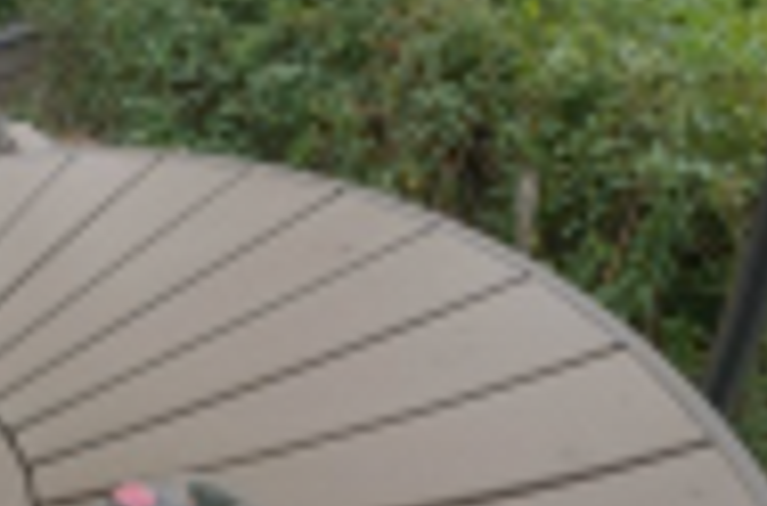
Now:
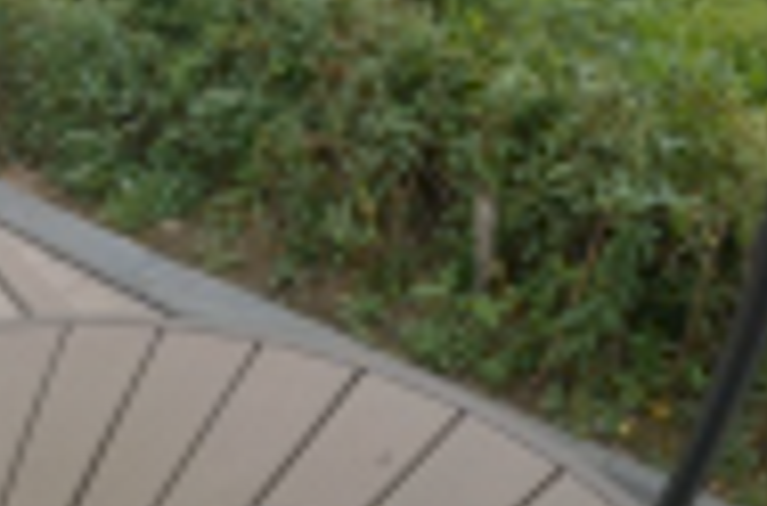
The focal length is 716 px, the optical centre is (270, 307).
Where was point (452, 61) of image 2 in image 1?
[504, 46]
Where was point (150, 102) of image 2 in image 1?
[213, 74]
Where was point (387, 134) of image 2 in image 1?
[436, 108]
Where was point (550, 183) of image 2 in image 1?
[591, 159]
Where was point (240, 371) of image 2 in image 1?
[222, 186]
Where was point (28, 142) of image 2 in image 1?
[91, 109]
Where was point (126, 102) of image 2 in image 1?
[189, 70]
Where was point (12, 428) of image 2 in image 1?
[0, 216]
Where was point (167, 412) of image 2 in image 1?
[145, 209]
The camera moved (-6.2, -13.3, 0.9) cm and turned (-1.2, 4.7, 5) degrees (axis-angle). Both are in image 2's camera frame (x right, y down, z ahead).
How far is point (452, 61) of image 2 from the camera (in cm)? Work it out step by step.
Match in image 1: (504, 46)
Lens distortion: too large to triangulate
Depth ≈ 169.9 cm
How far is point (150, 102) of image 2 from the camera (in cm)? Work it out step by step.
Match in image 1: (213, 74)
Lens distortion: too large to triangulate
Depth ≈ 230.4 cm
